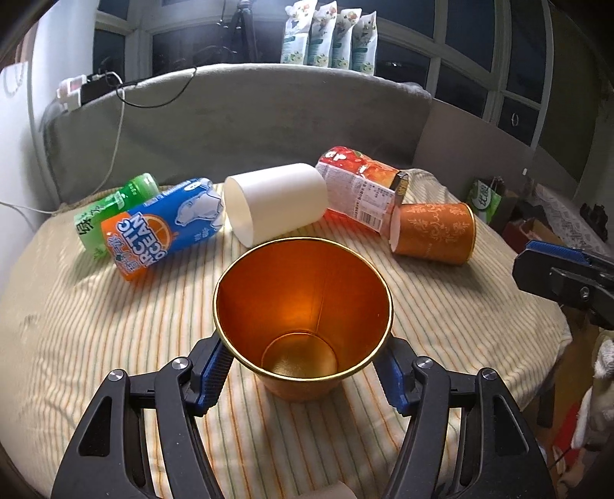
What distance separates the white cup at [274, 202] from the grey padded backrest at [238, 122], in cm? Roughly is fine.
24
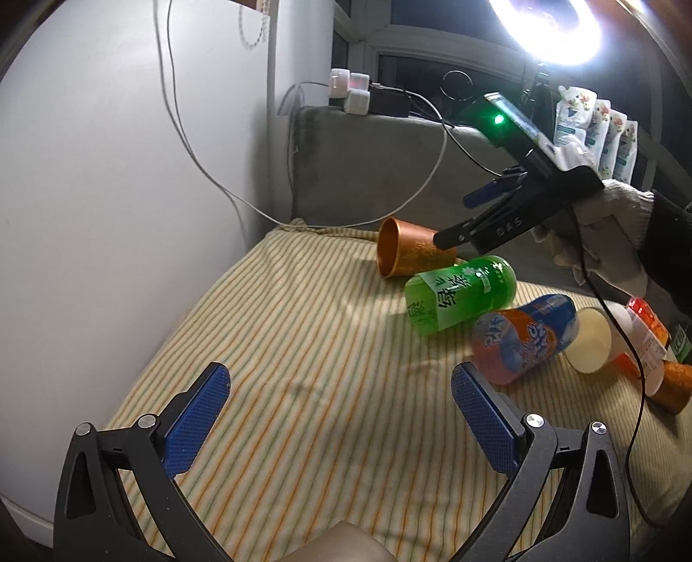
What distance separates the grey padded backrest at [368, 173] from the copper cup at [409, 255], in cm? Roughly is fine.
18
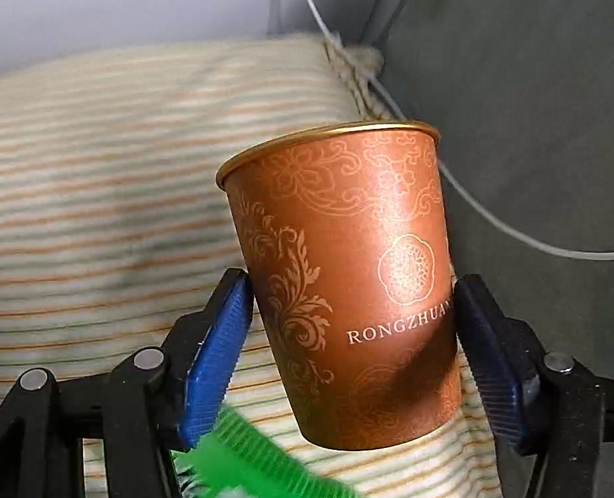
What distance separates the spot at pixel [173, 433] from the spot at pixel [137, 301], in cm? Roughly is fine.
14
